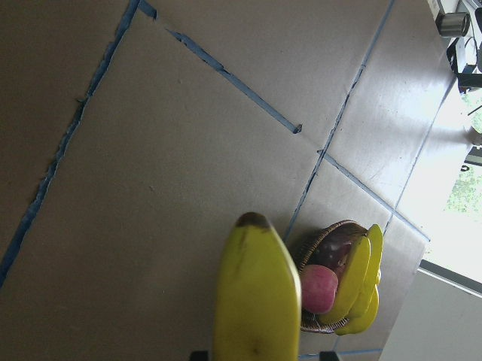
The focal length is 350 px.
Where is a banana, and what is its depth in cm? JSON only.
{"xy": [258, 297], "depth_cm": 14.2}
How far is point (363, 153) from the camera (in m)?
0.715
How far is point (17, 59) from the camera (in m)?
0.284
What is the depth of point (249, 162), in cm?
49.9
